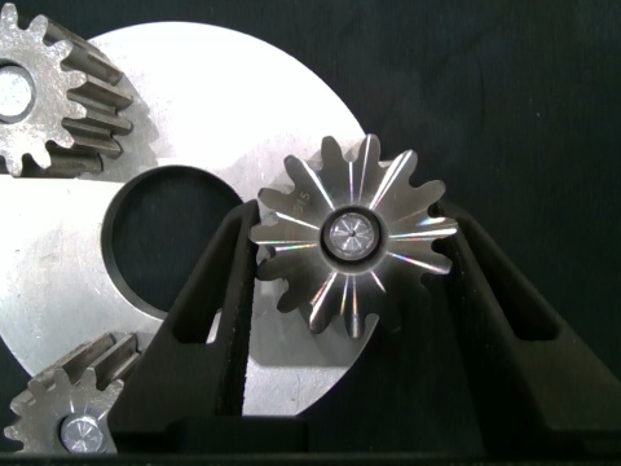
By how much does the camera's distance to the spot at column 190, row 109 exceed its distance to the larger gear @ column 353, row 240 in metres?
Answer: Just about 0.031 m.
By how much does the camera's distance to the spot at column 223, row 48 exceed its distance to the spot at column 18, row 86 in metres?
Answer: Just about 0.024 m.
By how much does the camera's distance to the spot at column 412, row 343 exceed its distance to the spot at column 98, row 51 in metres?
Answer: Just about 0.022 m.
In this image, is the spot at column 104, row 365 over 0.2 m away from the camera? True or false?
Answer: False
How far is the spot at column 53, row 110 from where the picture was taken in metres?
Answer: That's 0.104 m.
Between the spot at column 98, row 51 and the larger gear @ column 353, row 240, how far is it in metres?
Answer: Approximately 0.095 m.
